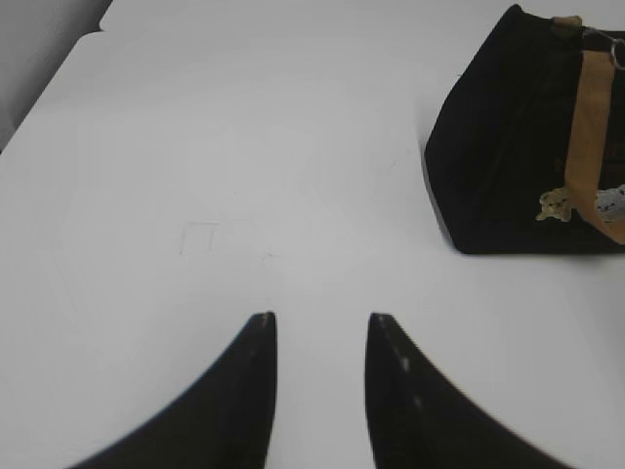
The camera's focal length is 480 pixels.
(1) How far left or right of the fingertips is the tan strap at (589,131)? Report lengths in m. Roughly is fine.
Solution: With respect to the gripper tips, the lateral displacement of the tan strap at (589,131) is 0.20 meters right.
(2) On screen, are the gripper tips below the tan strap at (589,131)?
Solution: Yes.
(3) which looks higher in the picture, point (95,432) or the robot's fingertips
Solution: The robot's fingertips are higher in the picture.
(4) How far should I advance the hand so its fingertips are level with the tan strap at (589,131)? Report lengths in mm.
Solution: The gripper's remaining advance to be level with the tan strap at (589,131) is 265 millimeters.
